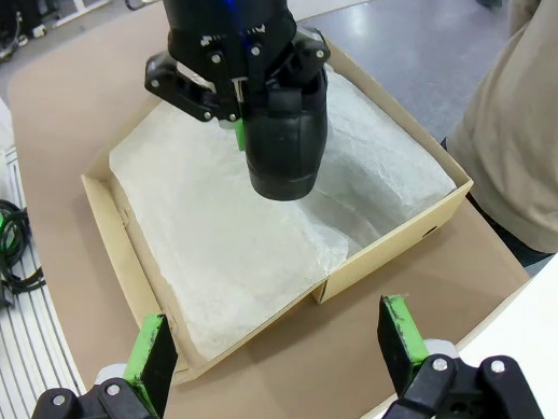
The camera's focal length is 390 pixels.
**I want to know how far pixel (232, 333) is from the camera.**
45.1 centimeters

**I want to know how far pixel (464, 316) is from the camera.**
43.1 centimeters

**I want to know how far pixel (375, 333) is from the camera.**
43.9 centimeters

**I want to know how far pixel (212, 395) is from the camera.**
42.6 centimeters

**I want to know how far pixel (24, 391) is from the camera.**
53.2 centimeters

